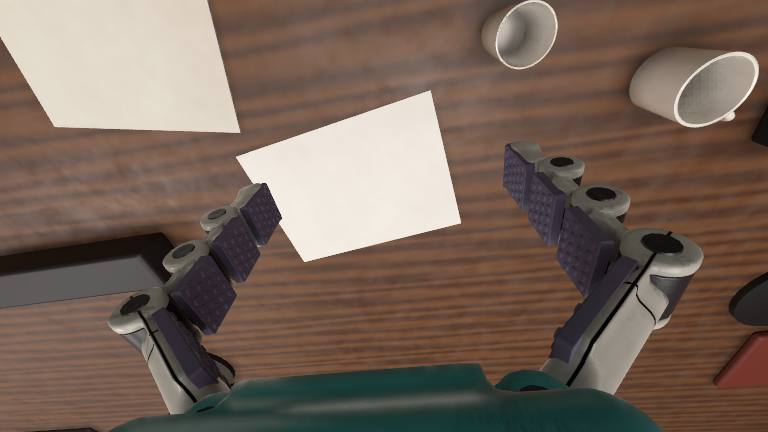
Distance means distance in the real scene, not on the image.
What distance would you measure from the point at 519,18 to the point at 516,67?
0.097 meters

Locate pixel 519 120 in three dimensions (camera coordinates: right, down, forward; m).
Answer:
(0.226, -0.159, 0.493)

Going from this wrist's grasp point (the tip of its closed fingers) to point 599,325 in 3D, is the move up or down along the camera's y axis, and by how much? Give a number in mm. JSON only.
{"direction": "down", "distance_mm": 38}

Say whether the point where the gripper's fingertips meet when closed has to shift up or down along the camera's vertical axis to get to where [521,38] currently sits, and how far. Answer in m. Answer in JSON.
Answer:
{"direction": "up", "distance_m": 0.236}

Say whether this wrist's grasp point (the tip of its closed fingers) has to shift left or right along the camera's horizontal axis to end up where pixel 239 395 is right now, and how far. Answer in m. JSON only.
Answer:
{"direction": "left", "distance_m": 0.025}

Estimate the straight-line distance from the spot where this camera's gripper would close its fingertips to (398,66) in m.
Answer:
0.369

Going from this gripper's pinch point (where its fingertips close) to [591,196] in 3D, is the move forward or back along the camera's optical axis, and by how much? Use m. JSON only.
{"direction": "back", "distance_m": 0.058}

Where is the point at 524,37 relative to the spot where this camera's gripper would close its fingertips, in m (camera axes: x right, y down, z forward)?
(0.197, -0.234, 0.266)

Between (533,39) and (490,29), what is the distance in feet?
0.209

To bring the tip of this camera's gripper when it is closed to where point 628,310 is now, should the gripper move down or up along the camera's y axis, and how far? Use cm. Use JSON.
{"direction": "down", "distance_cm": 3.7}

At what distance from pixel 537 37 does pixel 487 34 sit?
2.49 inches

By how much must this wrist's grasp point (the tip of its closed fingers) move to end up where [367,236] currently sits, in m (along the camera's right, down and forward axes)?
(-0.035, 0.060, 0.483)

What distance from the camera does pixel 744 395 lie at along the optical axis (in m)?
0.990

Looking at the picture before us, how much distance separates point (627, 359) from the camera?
6.0 centimetres

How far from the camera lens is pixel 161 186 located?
57.6 centimetres

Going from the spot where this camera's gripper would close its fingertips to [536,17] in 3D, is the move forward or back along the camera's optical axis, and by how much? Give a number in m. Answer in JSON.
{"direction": "forward", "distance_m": 0.225}

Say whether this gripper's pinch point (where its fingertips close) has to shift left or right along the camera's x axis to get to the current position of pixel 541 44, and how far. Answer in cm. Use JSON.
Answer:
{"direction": "right", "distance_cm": 19.8}

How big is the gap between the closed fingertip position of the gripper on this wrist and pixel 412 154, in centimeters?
39.1

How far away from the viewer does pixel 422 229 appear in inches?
24.36

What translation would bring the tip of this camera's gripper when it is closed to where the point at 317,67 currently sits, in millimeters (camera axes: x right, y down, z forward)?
(-102, -211, 304)
